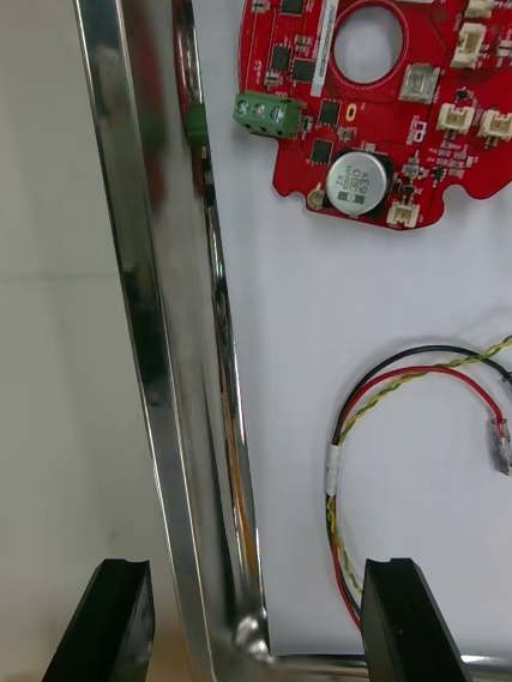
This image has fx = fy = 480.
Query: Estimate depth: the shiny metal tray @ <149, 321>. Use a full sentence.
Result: The camera is separated from the shiny metal tray @ <149, 321> by 14.1 cm.
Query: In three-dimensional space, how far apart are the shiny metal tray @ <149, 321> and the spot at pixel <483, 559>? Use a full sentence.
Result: The real-world distance between the shiny metal tray @ <149, 321> and the spot at pixel <483, 559> is approximately 16.4 cm.
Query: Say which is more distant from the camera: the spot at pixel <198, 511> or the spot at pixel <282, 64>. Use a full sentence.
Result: Between the spot at pixel <198, 511> and the spot at pixel <282, 64>, the greater distance from the camera belongs to the spot at pixel <198, 511>.
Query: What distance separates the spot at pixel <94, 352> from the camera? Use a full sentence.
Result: The scene depth at the spot at pixel <94, 352> is 18.5 cm.
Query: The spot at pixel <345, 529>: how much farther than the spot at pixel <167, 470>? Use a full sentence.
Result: Along the optical axis, the spot at pixel <345, 529> is offset behind the spot at pixel <167, 470> by 3.4 cm.
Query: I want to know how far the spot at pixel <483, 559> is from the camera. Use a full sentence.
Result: The spot at pixel <483, 559> sits 19.0 cm from the camera.
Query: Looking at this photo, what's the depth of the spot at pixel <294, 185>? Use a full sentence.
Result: From the viewpoint of this photo, the spot at pixel <294, 185> is 14.5 cm away.
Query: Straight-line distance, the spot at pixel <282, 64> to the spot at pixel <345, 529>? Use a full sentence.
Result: In the real scene, the spot at pixel <282, 64> and the spot at pixel <345, 529> are separated by 17.1 cm, point to point.
